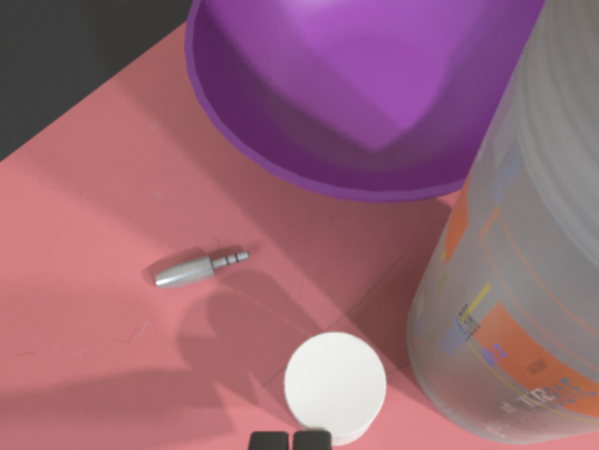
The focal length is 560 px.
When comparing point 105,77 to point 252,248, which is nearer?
point 252,248

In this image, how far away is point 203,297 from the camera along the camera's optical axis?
208 mm

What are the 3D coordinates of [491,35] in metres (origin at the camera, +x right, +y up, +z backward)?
(0.081, 0.080, -0.233)

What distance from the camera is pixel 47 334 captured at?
0.205 m

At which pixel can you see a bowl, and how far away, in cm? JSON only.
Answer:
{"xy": [361, 59], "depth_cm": 24.5}

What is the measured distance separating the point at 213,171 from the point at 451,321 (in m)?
0.129

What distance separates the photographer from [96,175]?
23.2 cm

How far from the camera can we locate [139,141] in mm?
238

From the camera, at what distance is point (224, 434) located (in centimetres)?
18.8

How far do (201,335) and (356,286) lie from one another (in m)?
0.058

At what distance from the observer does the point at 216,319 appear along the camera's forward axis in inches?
8.03

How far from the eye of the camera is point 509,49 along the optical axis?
226mm

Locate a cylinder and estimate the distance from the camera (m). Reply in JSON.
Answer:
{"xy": [335, 385], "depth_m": 0.155}

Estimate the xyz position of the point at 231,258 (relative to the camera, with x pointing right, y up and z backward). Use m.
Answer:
(-0.025, -0.012, -0.207)

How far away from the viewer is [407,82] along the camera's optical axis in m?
0.239

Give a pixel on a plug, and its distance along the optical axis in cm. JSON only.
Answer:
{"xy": [195, 270], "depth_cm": 20.3}

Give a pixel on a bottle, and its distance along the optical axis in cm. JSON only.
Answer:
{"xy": [566, 221], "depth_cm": 7.1}

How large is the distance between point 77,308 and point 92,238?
2.8 centimetres

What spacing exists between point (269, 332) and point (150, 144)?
0.095 metres
